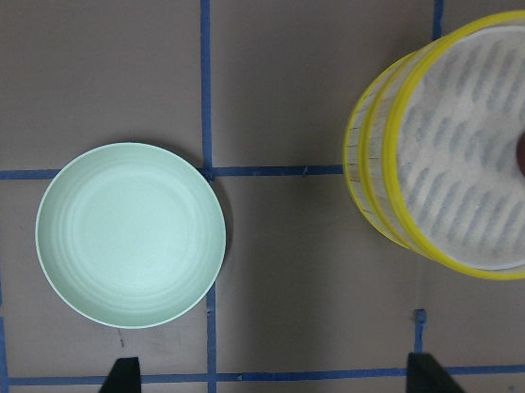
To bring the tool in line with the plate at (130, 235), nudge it left.
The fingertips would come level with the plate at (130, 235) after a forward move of 33 centimeters.
